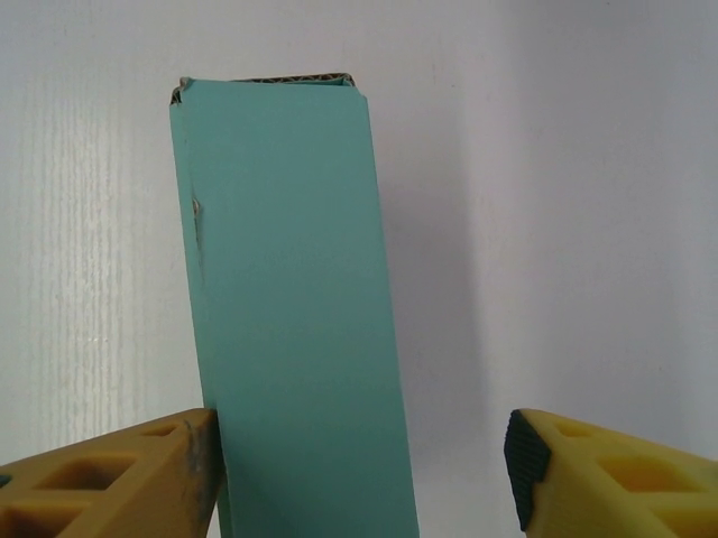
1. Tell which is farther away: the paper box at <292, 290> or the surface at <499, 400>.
surface at <499, 400>
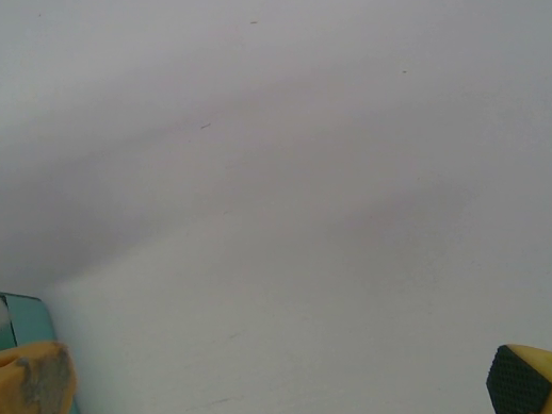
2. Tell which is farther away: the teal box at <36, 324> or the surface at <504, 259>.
teal box at <36, 324>
